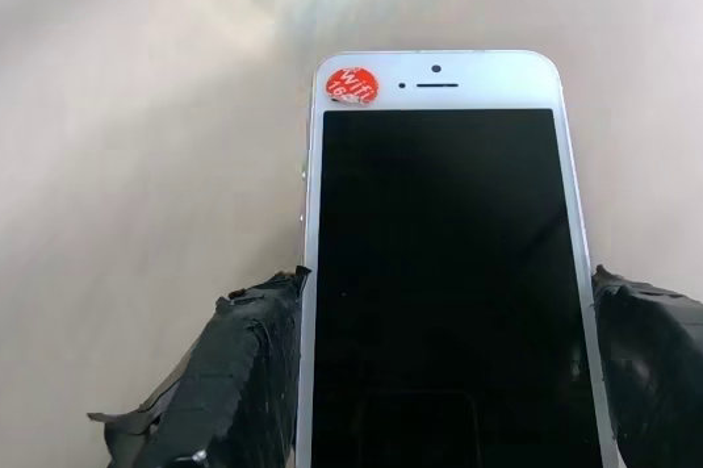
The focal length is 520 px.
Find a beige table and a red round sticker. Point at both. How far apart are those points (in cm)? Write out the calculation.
Beige table: at (124, 137), depth ≈ 13.6 cm
Red round sticker: at (351, 83), depth ≈ 12.5 cm
Gap across the image ≈ 6.2 cm
Depth gap = 13.6 − 12.5 = 1.1 cm
Total distance = √(gap across the image² + depth gap²) = √(6.2² + 1.1²) = 6.3 cm
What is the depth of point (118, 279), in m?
0.119
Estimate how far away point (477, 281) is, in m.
0.103
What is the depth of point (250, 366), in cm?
6.5
